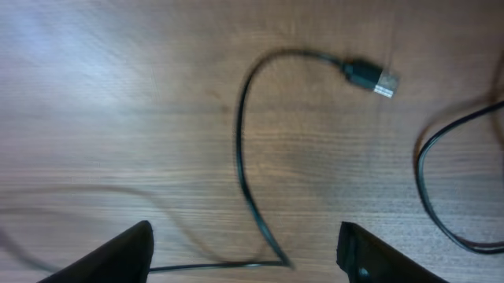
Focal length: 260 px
- Are my fingertips within 50 millimeters of the small plug @ 366,75? Yes or no?
- No
